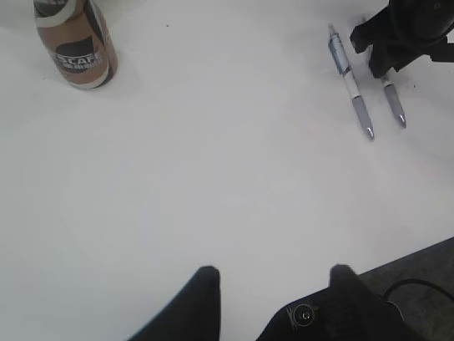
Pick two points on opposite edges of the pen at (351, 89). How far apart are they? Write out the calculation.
True span ≈ 14.6 cm
Edges: (328, 28), (371, 140)
Apparent span = √((371 - 328)² + (140 - 28)²) = 120 px
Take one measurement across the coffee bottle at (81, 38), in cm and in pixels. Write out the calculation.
True span ≈ 5.2 cm
Edges: (48, 49), (106, 30)
Apparent span = √((106 - 48)² + (49 - 30)²) = 61 px
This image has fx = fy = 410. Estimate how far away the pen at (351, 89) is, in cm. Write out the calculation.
Distance = focal length × true span / apparent span = 410 × 14.6 / 120 = 49.9 cm
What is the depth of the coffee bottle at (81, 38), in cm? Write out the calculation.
Distance = focal length × true span / apparent span = 410 × 5.2 / 61 = 35.0 cm
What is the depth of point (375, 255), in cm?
44.2
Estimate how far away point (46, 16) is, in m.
0.322
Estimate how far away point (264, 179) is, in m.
0.438
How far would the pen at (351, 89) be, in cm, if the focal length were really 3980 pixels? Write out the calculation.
Distance = focal length × true span / apparent span = 3980 × 14.6 / 120 = 484.2 cm
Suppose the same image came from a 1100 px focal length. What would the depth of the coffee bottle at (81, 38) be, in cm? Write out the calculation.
Distance = focal length × true span / apparent span = 1100 × 5.2 / 61 = 93.8 cm
